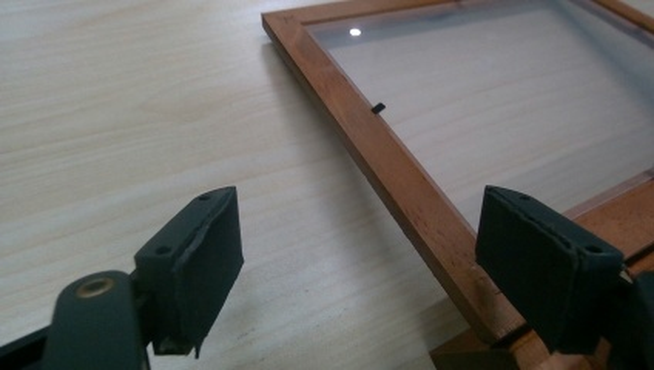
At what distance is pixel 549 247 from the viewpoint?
68 millimetres

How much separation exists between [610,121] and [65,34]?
340 millimetres

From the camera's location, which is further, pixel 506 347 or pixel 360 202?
pixel 360 202

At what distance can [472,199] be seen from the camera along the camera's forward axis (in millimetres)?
176

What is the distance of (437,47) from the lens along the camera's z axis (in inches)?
9.04

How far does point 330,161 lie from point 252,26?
106mm

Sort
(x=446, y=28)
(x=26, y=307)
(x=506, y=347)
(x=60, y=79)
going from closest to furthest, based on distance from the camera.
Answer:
1. (x=506, y=347)
2. (x=26, y=307)
3. (x=60, y=79)
4. (x=446, y=28)

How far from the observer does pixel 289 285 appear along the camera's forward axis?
0.461 feet

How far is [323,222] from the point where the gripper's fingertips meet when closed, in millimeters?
45

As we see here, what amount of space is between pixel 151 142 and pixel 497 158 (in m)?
0.18

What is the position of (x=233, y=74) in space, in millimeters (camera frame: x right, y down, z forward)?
(-53, -62, 189)

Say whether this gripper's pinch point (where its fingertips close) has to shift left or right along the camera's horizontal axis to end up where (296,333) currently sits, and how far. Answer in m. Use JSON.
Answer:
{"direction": "left", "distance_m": 0.022}

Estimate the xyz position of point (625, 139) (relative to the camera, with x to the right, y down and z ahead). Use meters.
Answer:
(0.196, -0.030, 0.218)

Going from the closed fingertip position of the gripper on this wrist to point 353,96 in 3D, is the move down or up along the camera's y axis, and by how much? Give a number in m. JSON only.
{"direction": "up", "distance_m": 0.052}

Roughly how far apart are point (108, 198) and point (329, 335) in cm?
11.1

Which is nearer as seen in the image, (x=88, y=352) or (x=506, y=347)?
(x=88, y=352)

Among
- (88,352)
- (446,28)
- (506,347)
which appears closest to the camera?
(88,352)

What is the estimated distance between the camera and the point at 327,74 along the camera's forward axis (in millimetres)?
173

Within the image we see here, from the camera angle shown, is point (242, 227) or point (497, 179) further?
point (497, 179)

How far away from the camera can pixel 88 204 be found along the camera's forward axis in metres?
0.14

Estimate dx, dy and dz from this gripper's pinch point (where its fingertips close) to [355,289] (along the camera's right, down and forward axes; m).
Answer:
(0.003, 0.037, 0.031)

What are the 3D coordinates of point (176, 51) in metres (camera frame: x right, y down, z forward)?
(-0.086, -0.076, 0.189)

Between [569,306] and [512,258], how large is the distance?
1.7cm

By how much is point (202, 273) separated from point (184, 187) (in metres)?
0.09

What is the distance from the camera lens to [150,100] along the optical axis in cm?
17.2

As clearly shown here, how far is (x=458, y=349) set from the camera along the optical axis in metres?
0.11

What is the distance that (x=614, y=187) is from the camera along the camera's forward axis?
197 mm
